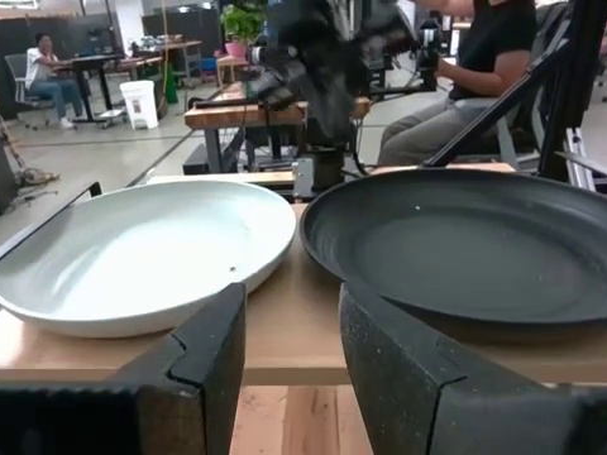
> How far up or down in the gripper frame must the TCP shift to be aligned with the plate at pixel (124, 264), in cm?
It's 7.0 centimeters down.
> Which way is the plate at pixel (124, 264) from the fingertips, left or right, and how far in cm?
Maybe 11.0 centimeters left.
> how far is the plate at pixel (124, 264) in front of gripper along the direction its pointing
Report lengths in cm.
The plate at pixel (124, 264) is 17.5 centimeters ahead.
